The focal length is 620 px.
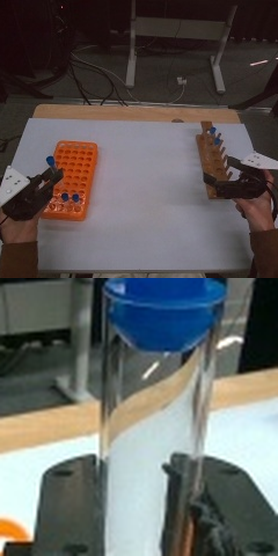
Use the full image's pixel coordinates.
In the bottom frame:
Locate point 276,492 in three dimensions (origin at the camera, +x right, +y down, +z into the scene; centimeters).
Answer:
(10.1, 5.7, 46.7)

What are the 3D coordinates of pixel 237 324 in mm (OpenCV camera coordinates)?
(443, -417, 2974)

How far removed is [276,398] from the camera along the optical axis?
633mm

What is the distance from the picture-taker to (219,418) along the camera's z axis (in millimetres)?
576

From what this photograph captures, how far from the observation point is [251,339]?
1.713 metres

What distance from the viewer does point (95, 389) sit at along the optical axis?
87.25 inches

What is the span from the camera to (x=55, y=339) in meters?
2.498

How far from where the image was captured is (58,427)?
0.574 metres

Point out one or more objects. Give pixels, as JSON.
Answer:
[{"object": "tube", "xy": [149, 503]}]

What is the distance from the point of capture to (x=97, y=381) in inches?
90.44

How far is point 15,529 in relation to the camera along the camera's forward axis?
0.313m
